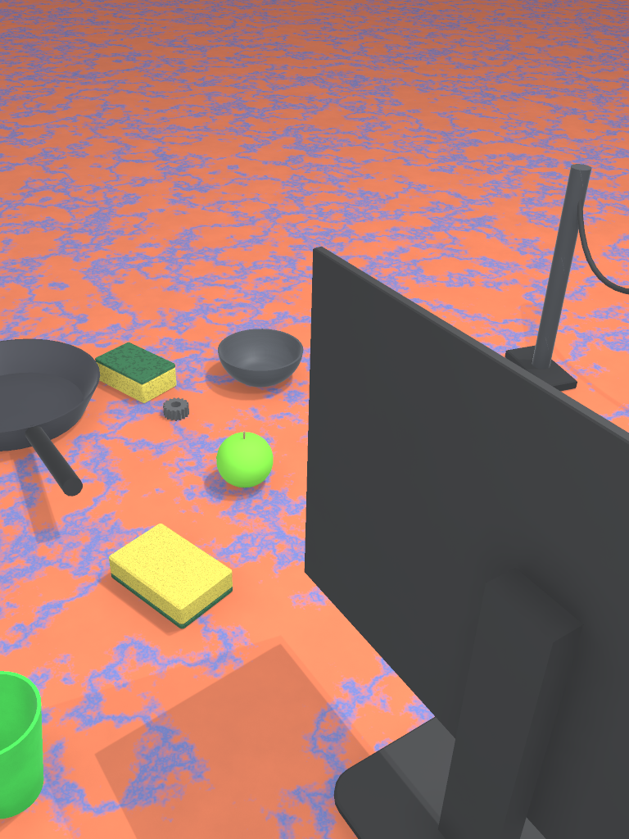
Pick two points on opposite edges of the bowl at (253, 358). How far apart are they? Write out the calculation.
True size: about 11.9 cm
Edges: (219, 358), (301, 358)
Size in pixels = 301 - 219 = 82 px
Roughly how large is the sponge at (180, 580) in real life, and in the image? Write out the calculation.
True size: about 11.6 cm
Edges: (129, 542), (214, 605)
Size in pixels = sqrt((214 - 129)^2 + (605 - 542)^2) = 106 px
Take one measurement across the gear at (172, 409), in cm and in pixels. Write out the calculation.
True size: about 3.4 cm
Edges: (163, 409), (188, 409)
Size in pixels = 188 - 163 = 25 px
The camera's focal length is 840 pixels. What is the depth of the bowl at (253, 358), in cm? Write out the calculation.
Depth = focal length * true size / size in pixels = 840 * 11.9 / 82 = 121.9 cm
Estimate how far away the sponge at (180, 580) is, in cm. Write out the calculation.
Depth = focal length * true size / size in pixels = 840 * 11.6 / 106 = 91.9 cm
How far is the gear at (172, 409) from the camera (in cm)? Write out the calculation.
Depth = focal length * true size / size in pixels = 840 * 3.4 / 25 = 114.2 cm
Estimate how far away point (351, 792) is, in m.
0.690
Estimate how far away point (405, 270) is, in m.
1.573
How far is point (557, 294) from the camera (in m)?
1.188
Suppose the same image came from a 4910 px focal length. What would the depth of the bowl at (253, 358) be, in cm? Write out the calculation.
Depth = focal length * true size / size in pixels = 4910 * 11.9 / 82 = 712.5 cm
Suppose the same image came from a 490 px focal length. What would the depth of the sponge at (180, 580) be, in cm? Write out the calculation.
Depth = focal length * true size / size in pixels = 490 * 11.6 / 106 = 53.6 cm
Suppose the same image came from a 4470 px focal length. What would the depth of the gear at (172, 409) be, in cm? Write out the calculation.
Depth = focal length * true size / size in pixels = 4470 * 3.4 / 25 = 607.9 cm
